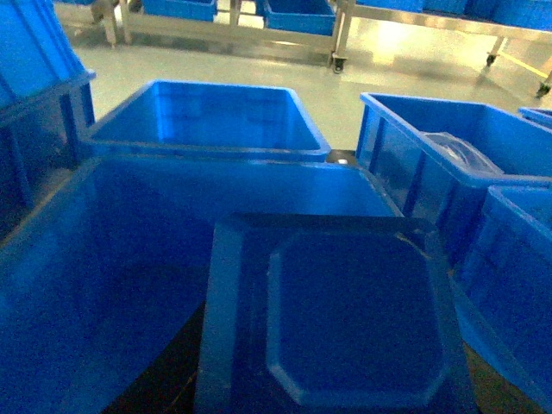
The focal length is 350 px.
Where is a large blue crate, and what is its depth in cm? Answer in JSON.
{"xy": [171, 118], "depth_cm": 79.0}
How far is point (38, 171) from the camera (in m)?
0.566
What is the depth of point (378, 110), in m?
0.726
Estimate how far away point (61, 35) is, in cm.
65.0
